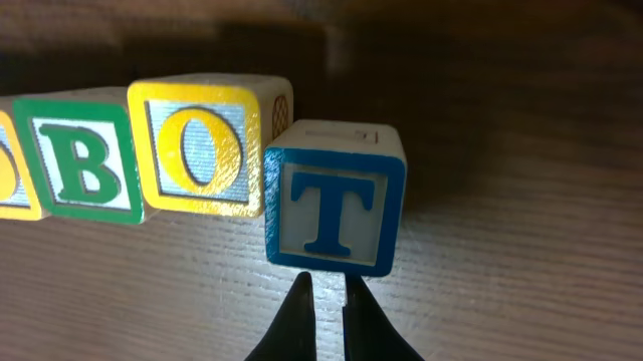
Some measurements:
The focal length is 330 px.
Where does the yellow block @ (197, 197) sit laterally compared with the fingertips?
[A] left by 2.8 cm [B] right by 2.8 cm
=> A
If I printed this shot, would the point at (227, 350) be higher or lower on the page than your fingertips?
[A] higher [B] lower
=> B
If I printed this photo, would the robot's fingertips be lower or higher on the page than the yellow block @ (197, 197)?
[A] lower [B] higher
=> A
